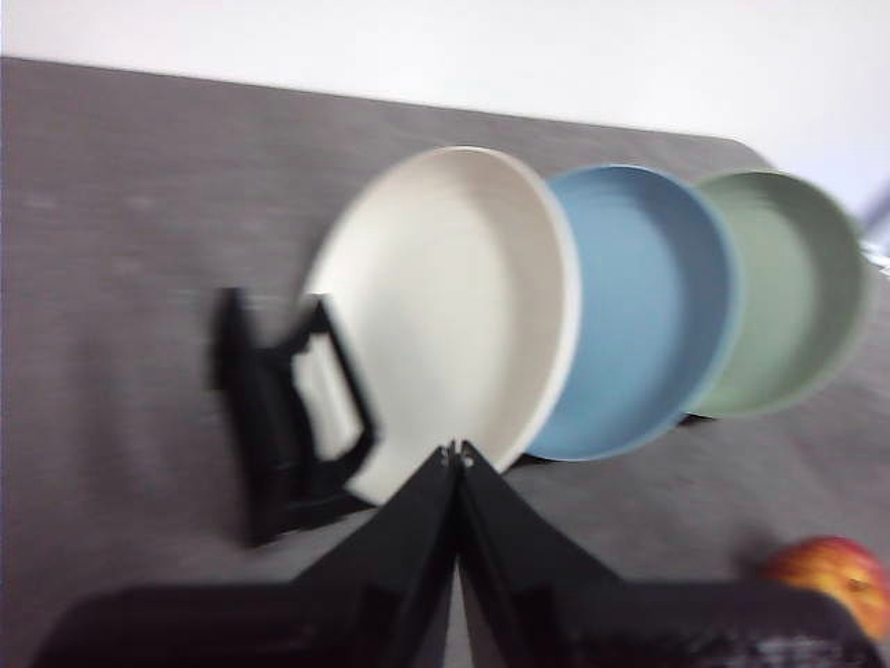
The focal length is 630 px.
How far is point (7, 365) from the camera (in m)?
0.365
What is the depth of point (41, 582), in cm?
29.6
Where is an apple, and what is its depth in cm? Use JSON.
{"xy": [829, 564], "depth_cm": 39.6}
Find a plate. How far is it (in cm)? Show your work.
Location: (659, 274)
Endpoints: (628, 449), (649, 170)
Span in pixels = √((649 - 628)² + (449 - 170)²) = 280 px
True span ≈ 18.2 cm
Distance from the camera = focal length · true span / span in pixels = 630 · 18.2 / 280 = 41.0 cm
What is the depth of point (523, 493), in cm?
43.2
